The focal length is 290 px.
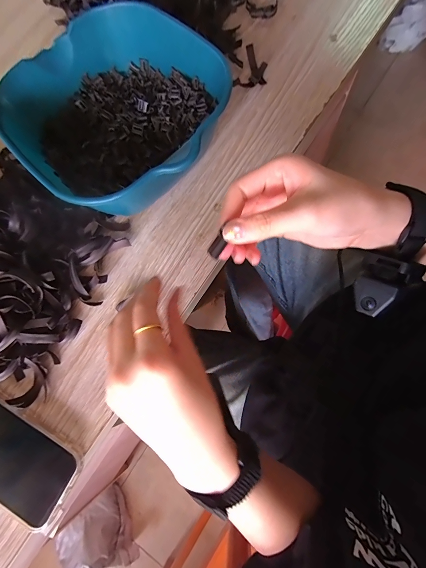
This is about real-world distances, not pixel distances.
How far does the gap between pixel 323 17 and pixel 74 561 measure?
134.8 cm

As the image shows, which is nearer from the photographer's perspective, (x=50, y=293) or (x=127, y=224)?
(x=50, y=293)

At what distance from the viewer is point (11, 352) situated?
28.5cm

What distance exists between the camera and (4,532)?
0.261 meters

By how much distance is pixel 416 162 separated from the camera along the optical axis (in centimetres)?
121.0

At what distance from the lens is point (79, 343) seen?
30.6 centimetres

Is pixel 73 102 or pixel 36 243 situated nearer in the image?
pixel 36 243

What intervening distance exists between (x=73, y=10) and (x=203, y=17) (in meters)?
0.213

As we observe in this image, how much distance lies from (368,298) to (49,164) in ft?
1.167

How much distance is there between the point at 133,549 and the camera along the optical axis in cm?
84.2

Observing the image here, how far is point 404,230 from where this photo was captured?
0.734ft

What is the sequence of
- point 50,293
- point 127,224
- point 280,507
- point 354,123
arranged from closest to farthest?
point 280,507 < point 50,293 < point 127,224 < point 354,123

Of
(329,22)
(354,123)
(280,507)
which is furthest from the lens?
(354,123)

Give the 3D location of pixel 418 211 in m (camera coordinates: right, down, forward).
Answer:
(0.155, -0.054, 0.223)

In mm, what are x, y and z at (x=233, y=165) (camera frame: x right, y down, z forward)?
(24, -140, 352)

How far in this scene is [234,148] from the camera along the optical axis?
1.175ft

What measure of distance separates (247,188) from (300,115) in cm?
22.5

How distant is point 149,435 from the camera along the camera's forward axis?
0.192 m

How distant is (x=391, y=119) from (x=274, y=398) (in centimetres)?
131.1

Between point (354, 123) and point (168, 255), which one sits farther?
point (354, 123)

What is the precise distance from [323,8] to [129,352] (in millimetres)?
523

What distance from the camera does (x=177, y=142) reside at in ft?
1.029

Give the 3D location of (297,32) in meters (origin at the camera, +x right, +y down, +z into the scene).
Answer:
(0.114, -0.338, 0.405)
